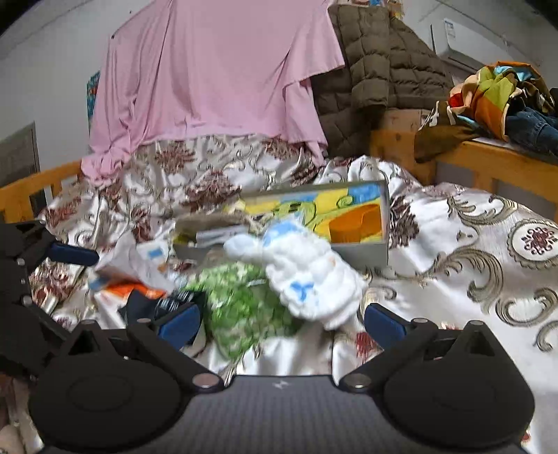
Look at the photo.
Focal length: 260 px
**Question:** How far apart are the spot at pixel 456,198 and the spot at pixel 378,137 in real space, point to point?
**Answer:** 49.7 cm

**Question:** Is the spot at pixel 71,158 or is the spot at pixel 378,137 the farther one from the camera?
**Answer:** the spot at pixel 71,158

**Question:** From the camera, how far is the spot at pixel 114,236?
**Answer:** 51.9 cm

